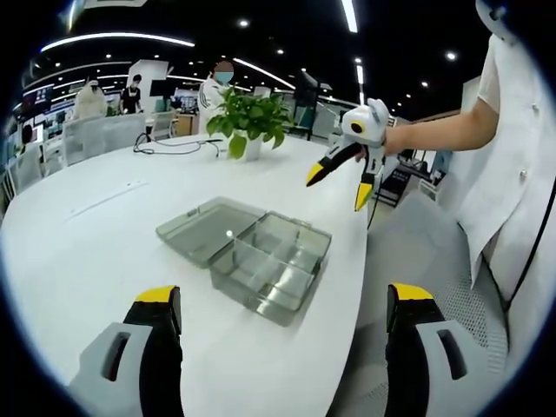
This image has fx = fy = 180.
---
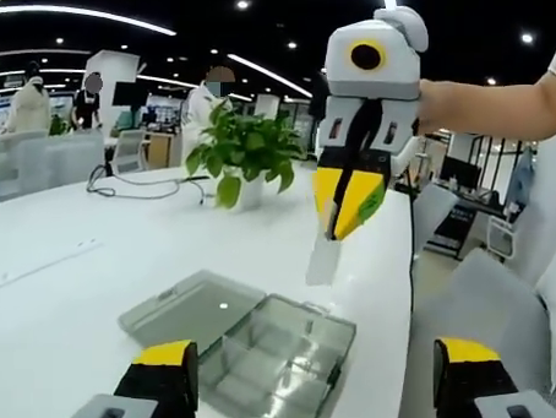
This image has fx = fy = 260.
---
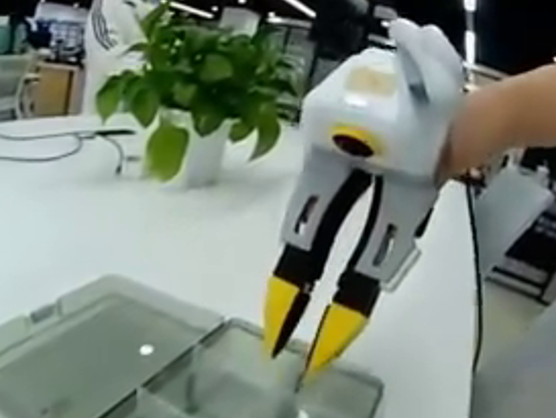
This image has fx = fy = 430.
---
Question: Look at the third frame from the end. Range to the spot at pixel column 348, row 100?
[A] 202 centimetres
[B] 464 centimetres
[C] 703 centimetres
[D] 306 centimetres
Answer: B

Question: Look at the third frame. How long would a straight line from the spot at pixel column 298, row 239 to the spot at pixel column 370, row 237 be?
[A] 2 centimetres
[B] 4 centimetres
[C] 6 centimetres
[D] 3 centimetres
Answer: B

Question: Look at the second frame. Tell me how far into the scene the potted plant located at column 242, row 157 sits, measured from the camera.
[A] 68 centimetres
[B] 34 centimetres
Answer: A

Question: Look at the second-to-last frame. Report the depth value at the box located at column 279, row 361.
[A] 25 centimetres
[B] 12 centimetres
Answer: A

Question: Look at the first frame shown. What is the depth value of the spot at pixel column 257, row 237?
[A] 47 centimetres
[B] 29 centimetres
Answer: B

